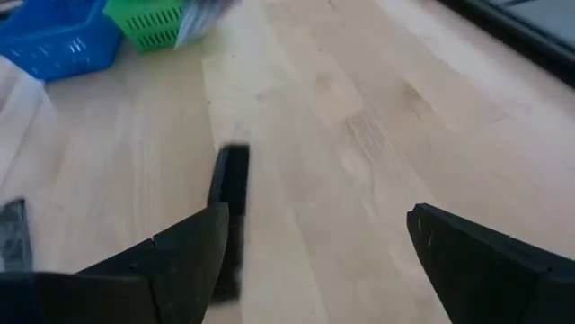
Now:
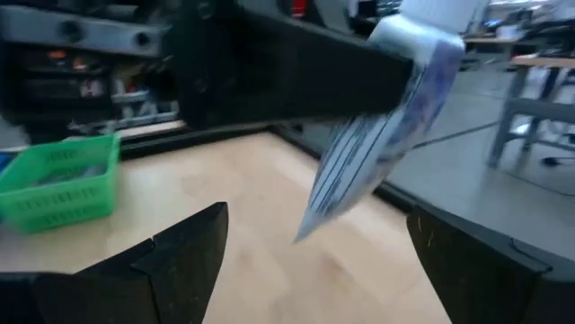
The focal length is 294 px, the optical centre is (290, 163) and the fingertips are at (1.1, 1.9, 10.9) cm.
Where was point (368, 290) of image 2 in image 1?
[445, 119]
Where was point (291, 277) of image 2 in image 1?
[367, 101]
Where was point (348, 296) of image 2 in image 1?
[421, 122]
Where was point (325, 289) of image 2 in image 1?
[399, 113]
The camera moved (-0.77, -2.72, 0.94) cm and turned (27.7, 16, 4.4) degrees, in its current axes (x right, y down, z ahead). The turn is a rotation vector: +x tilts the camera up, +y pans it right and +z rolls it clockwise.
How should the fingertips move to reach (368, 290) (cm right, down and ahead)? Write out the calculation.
In image 1: (445, 119)
Lens distortion: small
Without the rotation = (445, 119) rotated by (-27.7, -16, -4.4) degrees = (356, 255)
Parallax in y = 255 − 290 = -35 px
Pixels from centre = 255 − 163 = 92 px
Depth = (focal length × move down − pixels from centre × move ahead) ÷ parallax = (294 × (-2.72) − 92 × 0.94) ÷ (-35) = (-799.68 − 86.48) ÷ (-35) = -886.16 ÷ (-35) = 25.3 cm
Right of the camera = (x − centre x) × depth ÷ focal length = (368 − 290) × 25.3 ÷ 294 = 6.7 cm
Down from the camera = (y − centre y) × depth ÷ focal length = (290 − 163) × 25.3 ÷ 294 = 10.9 cm
Offset = (right, down, depth) − fingertips = (6.7, 10.9, 25.3) − (1.1, 1.9, 10.9) = (5.6, 9.0, 14.4) cm
If I closed now, would that point be between the fingertips? no
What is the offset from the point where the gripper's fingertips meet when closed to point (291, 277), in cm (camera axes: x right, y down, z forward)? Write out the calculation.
In image 1: (367, 101)
Lens distortion: small
Without the rotation = (367, 101) rotated by (-27.7, -16, -4.4) degrees = (283, 244)
Parallax in y = 244 − 277 = -33 px
Pixels from centre = 244 − 163 = 81 px
Depth = (focal length × move down − pixels from centre × move ahead) ÷ parallax = (294 × (-2.72) − 81 × 0.94) ÷ (-33) = (-799.68 − 76.14) ÷ (-33) = -875.82 ÷ (-33) = 26.5 cm
Right of the camera = (x − centre x) × depth ÷ focal length = (291 − 290) × 26.5 ÷ 294 = 0.1 cm
Down from the camera = (y − centre y) × depth ÷ focal length = (277 − 163) × 26.5 ÷ 294 = 10.3 cm
Offset = (right, down, depth) − fingertips = (0.1, 10.3, 26.5) − (1.1, 1.9, 10.9) = (-1.0, 8.4, 15.6) cm
If I closed now, would that point be between the fingertips? no
